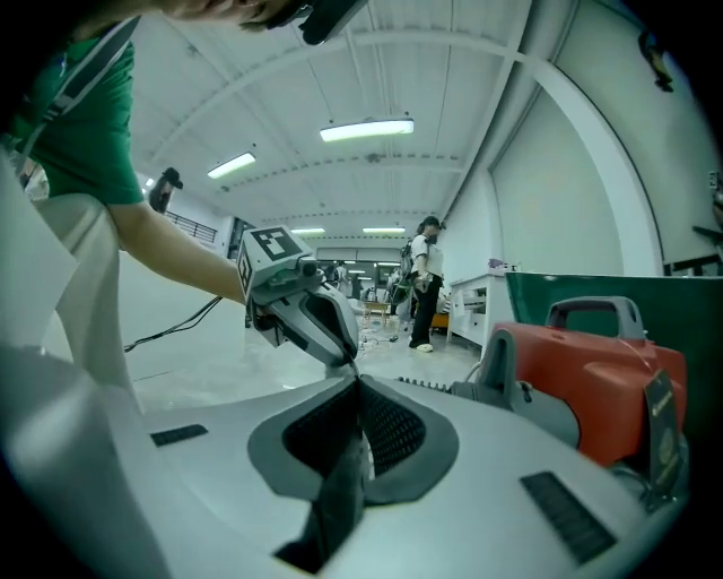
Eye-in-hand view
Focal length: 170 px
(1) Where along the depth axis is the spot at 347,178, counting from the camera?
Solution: 119.0 inches
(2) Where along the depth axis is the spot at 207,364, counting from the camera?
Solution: 30.6 inches
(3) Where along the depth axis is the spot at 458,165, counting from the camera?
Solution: 85.2 inches
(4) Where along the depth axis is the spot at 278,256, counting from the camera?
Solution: 7.9 inches
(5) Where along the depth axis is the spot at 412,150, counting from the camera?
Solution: 85.8 inches
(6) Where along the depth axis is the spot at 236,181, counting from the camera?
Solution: 115.2 inches
